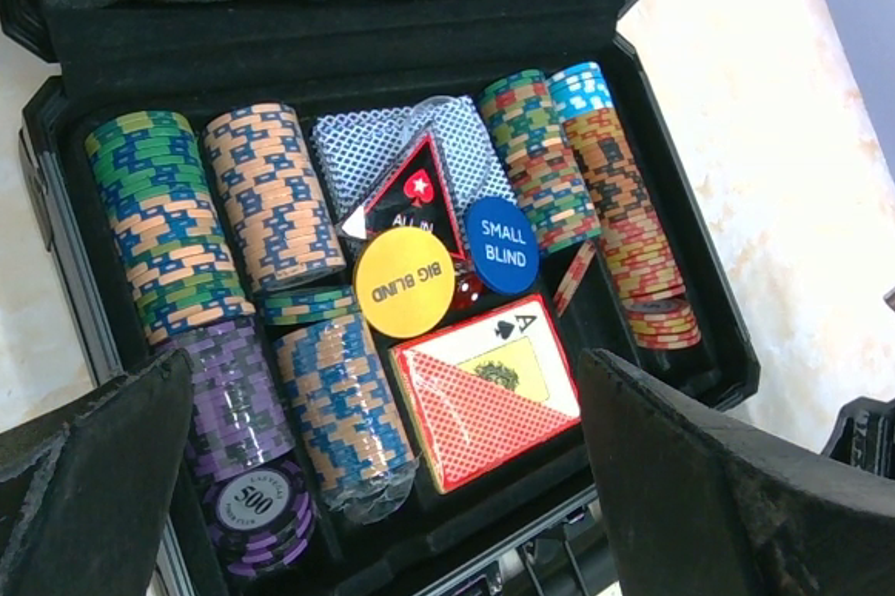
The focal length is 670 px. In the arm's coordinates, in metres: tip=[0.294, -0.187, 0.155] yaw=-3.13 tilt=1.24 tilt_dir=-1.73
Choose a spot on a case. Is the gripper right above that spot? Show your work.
Case: at (388, 40)
Where the gripper would land: (260, 416)
Error right in the picture ≈ 0.041 m
Error up in the picture ≈ 0.159 m
Picture right, in the arm's axes = (cos(yaw), sin(yaw)) = (cos(-3.13), sin(-3.13)) = (-1.000, -0.012)
Picture up, in the arm's axes = (-sin(yaw), cos(yaw)) = (0.012, -1.000)
Move = error right × picture right + error up × picture up = 0.041 × (-1.000, -0.012) + 0.159 × (0.012, -1.000) = (-0.039, -0.159) m
Goal = tip + move = (0.294, -0.187) + (-0.039, -0.159) = (0.255, -0.346) m
Length of the move = √((-0.039)² + (-0.159)²) = 0.164 m
Lined up (within 0.02 m)? 0.164 ≥ 0.02, so no
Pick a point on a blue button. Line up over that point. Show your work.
Blue button: at (496, 227)
Where the gripper would land: (260, 416)
Error right in the picture ≈ 0.114 m
Error up in the picture ≈ 0.098 m
Picture right, in the arm's axes = (cos(yaw), sin(yaw)) = (cos(-3.13), sin(-3.13)) = (-1.000, -0.012)
Picture up, in the arm's axes = (-sin(yaw), cos(yaw)) = (0.012, -1.000)
Move = error right × picture right + error up × picture up = 0.114 × (-1.000, -0.012) + 0.098 × (0.012, -1.000) = (-0.113, -0.099) m
Goal = tip + move = (0.294, -0.187) + (-0.113, -0.099) = (0.181, -0.286) m
Length of the move = √((-0.113)² + (-0.099)²) = 0.150 m
Lined up to begin with (within 0.02 m)? 0.150 ≥ 0.02, so no
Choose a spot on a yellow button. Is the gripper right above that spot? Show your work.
Yellow button: at (407, 265)
Where the gripper would land: (260, 416)
Error right in the picture ≈ 0.062 m
Error up in the picture ≈ 0.067 m
Picture right, in the arm's axes = (cos(yaw), sin(yaw)) = (cos(-3.13), sin(-3.13)) = (-1.000, -0.012)
Picture up, in the arm's axes = (-sin(yaw), cos(yaw)) = (0.012, -1.000)
Move = error right × picture right + error up × picture up = 0.062 × (-1.000, -0.012) + 0.067 × (0.012, -1.000) = (-0.061, -0.068) m
Goal = tip + move = (0.294, -0.187) + (-0.061, -0.068) = (0.233, -0.255) m
Length of the move = √((-0.061)² + (-0.068)²) = 0.091 m
Lined up (within 0.02 m)? 0.091 ≥ 0.02, so no
